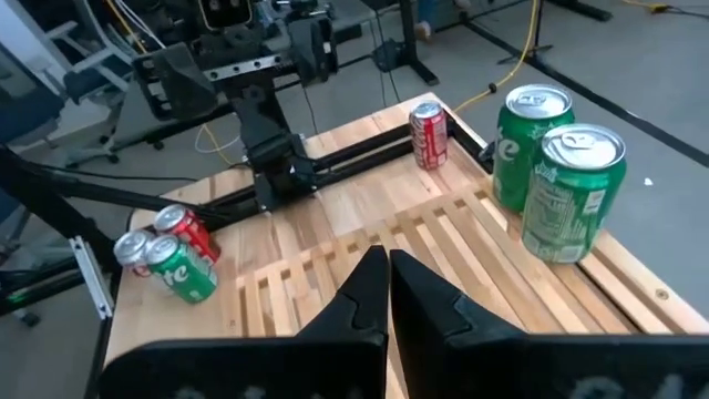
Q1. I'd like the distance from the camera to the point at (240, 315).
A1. about 37.9 cm

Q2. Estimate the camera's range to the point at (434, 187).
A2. about 67.9 cm

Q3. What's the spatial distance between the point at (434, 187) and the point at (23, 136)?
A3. about 304.8 cm

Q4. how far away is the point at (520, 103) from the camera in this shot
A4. about 32.2 cm

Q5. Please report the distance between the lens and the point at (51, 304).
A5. about 187.3 cm

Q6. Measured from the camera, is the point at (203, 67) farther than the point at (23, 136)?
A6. no

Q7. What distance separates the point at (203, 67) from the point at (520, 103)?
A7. about 29.8 cm

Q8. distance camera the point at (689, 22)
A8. about 234.8 cm

